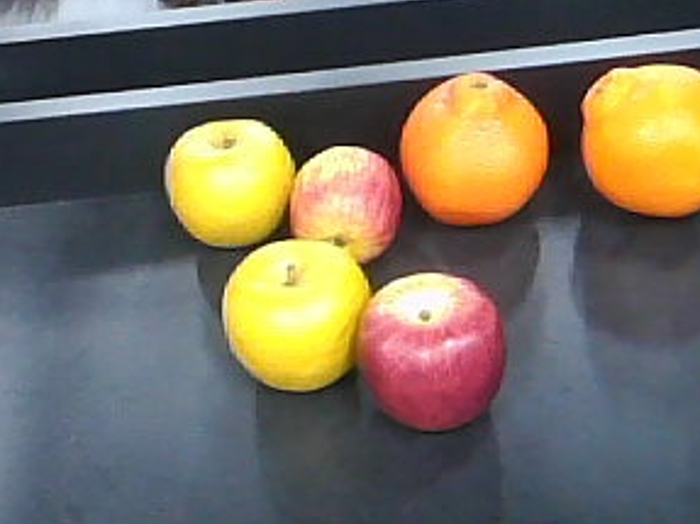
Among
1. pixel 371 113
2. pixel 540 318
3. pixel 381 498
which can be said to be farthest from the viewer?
pixel 371 113

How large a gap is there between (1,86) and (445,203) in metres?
0.357

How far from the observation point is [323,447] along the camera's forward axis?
0.624 meters

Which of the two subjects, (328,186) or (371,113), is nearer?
(328,186)

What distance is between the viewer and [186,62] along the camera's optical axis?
870mm

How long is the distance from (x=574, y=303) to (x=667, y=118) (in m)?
0.119

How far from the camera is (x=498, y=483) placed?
59.5 cm

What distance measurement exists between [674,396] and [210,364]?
253mm

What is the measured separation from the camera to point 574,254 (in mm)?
725

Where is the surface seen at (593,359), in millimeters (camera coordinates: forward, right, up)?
(655, 132, -53)

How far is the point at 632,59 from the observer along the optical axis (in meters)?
0.757

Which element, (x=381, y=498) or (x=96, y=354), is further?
(x=96, y=354)

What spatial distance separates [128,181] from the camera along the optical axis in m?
0.813

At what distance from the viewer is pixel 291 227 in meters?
0.723

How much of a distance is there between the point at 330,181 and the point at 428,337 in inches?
5.91

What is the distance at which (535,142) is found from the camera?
72.2 centimetres

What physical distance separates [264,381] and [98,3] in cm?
50.6

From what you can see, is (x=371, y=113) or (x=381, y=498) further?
(x=371, y=113)

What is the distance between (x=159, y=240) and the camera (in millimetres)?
776

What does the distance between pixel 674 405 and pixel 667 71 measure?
20.6 centimetres

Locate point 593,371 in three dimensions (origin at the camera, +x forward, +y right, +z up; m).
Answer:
(0.648, 0.131, -0.059)

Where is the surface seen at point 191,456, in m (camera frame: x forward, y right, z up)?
(0.629, -0.083, -0.102)

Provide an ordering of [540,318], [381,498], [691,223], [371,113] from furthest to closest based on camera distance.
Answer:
[371,113]
[691,223]
[540,318]
[381,498]
